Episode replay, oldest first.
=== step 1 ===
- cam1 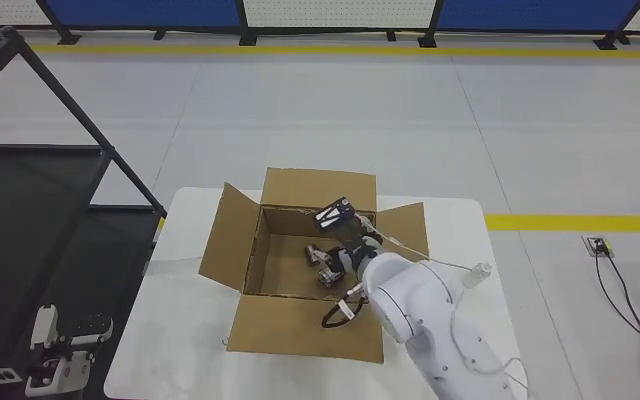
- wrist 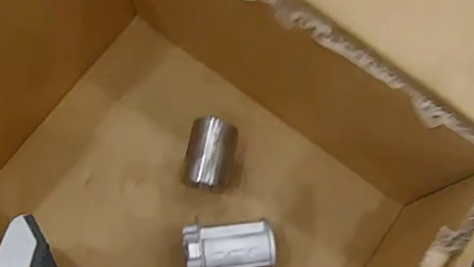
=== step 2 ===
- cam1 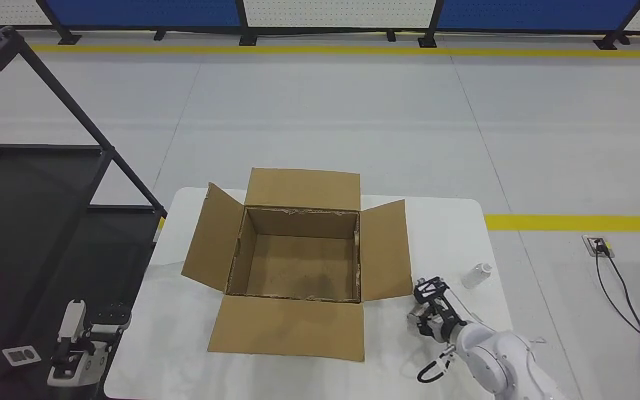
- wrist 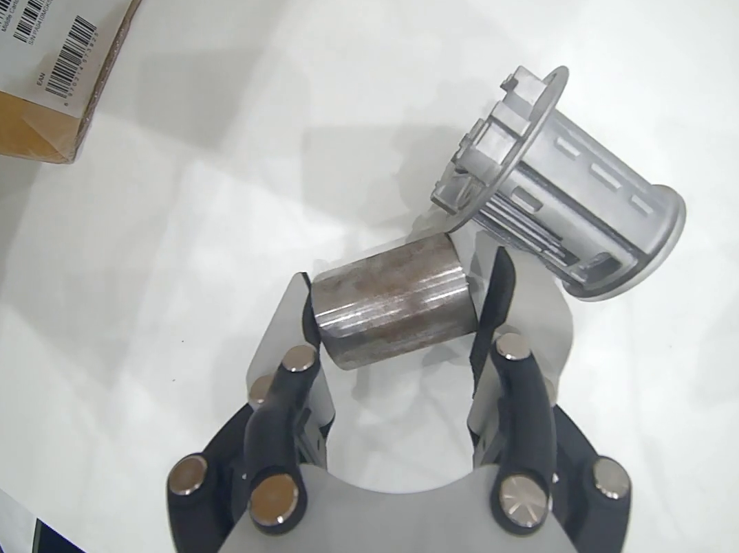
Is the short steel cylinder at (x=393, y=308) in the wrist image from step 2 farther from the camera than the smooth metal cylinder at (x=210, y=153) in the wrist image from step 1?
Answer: no
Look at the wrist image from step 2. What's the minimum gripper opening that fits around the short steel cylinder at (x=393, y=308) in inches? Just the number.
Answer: 1.9
